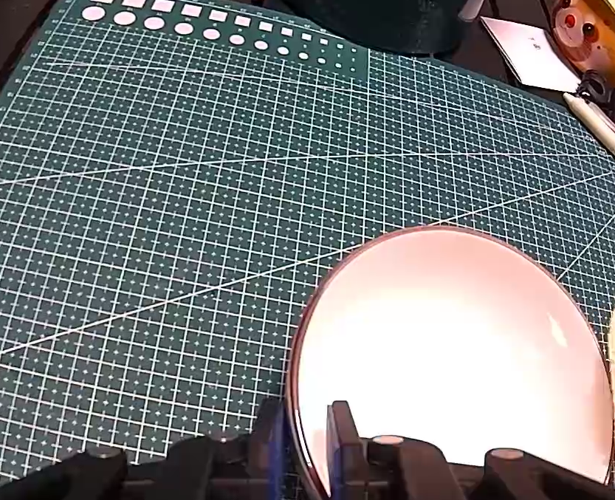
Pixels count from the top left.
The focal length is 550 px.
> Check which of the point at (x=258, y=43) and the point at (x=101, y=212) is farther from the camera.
The point at (x=258, y=43) is more distant.
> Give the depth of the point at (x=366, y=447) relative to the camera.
It's 10.3 centimeters away.
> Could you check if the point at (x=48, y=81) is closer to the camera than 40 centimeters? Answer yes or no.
Yes.
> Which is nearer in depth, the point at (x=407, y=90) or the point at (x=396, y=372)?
The point at (x=396, y=372), I think.
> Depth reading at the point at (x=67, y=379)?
Close to 18.2 centimeters.
